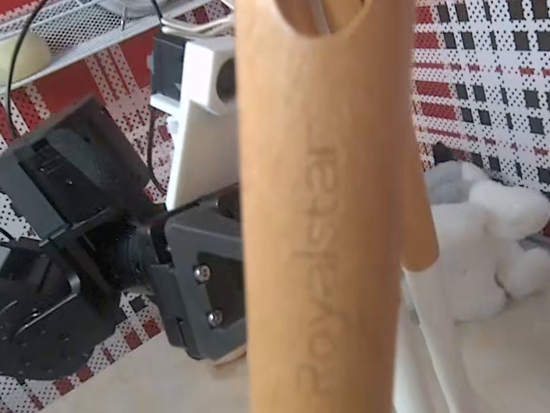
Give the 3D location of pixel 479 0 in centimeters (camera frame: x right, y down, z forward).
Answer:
(23.8, -22.2, 58.7)

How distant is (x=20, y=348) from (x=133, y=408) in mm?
388

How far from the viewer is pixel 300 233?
0.190 feet

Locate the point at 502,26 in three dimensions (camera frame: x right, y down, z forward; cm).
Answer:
(26.2, -19.3, 58.0)

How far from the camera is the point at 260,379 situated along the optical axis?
66mm

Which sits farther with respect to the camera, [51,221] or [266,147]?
[51,221]

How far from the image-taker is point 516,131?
25.46 inches

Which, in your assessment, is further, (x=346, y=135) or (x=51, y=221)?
(x=51, y=221)

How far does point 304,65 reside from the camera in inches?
2.09

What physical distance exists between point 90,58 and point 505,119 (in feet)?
1.80

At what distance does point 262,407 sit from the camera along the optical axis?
0.07 m

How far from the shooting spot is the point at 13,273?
1.081 feet

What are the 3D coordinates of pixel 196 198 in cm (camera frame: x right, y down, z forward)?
(-4.0, -0.4, 28.2)

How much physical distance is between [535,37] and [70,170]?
1.611ft

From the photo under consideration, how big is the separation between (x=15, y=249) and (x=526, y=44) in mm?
533

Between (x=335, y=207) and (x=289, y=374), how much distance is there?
2.0cm

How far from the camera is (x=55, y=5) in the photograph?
2.119ft

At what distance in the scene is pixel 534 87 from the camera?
588 mm

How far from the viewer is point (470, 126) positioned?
28.20 inches

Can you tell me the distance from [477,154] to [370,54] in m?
0.74
